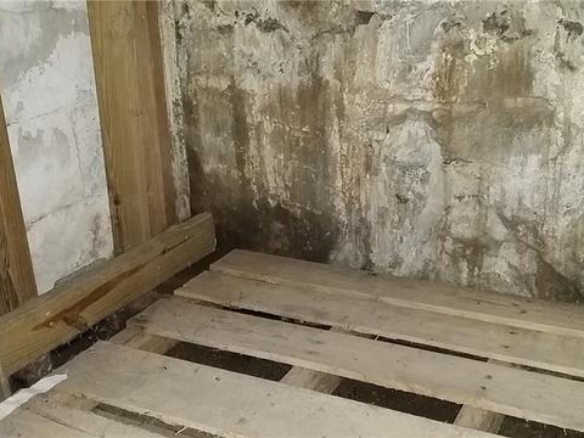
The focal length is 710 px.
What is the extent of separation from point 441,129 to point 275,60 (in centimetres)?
54

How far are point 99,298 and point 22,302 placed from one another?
207 millimetres

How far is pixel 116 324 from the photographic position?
2059 mm

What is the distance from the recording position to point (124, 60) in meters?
2.10

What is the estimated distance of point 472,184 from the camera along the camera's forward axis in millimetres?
1987

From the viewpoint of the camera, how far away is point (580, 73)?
178cm

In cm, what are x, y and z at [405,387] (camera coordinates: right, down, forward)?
(26, 38, 162)

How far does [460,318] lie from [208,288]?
74 centimetres

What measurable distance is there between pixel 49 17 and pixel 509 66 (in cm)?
119

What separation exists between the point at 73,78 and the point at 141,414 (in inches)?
36.3

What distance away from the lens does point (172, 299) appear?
6.91ft

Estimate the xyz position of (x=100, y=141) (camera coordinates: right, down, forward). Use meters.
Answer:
(-0.55, -0.22, 2.07)

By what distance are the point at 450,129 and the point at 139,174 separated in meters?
0.95

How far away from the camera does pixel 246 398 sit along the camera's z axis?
1.60 meters

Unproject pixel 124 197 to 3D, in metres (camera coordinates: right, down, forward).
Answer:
(-0.50, -0.06, 2.17)

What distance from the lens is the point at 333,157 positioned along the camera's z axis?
2.15m

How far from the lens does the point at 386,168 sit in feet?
6.86

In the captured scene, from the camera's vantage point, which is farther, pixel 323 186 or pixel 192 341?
pixel 323 186

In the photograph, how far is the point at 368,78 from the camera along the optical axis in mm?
2030

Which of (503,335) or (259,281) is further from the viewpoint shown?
(259,281)

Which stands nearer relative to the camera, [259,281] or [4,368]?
[4,368]
